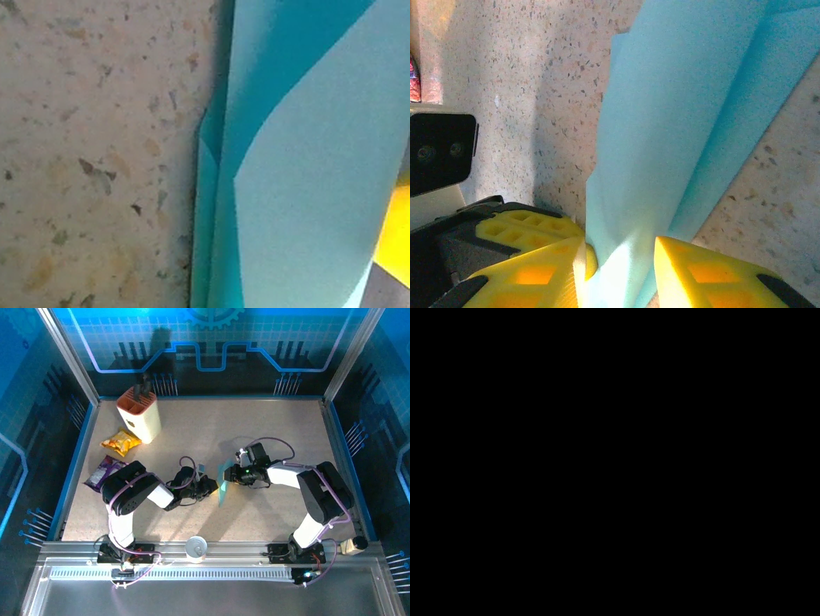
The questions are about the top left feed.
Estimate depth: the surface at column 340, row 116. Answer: 0.097 metres.
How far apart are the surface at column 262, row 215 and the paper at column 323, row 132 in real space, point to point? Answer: 0.019 metres.
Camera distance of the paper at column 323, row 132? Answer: 0.095 metres.
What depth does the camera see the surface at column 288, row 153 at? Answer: 0.092 metres.
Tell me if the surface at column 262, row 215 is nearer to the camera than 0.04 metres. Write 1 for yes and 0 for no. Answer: 0
